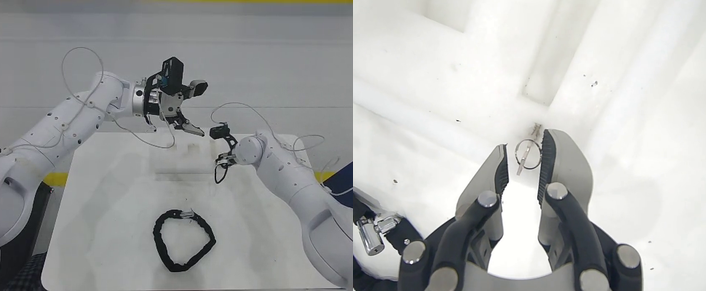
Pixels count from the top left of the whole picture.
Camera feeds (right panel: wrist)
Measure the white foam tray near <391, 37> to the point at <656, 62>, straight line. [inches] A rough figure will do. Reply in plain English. Estimated: 7 in.
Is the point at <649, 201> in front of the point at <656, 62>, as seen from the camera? no
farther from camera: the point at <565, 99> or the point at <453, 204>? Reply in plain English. The point at <453, 204>, it's more distant.
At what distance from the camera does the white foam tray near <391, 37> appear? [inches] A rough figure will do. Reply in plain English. Its depth is about 5 in.
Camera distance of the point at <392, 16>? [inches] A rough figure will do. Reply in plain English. That's 5 in.
